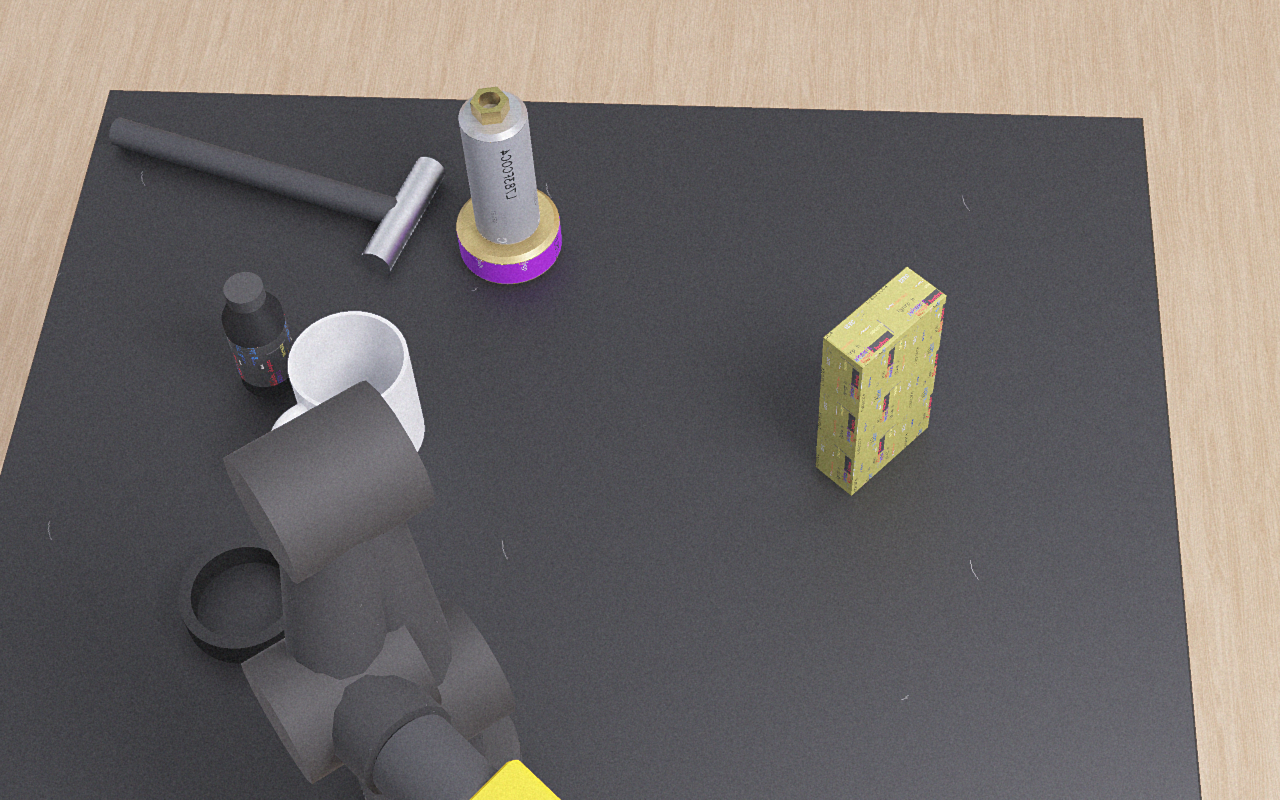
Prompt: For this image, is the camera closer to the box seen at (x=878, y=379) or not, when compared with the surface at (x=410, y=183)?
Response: Yes

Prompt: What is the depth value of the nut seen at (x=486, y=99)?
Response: Roughly 1.59 m

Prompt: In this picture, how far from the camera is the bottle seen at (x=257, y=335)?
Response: Roughly 1.59 m

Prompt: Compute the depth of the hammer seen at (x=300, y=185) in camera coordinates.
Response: Roughly 1.75 m

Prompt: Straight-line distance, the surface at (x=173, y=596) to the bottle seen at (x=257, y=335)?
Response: Roughly 0.21 m

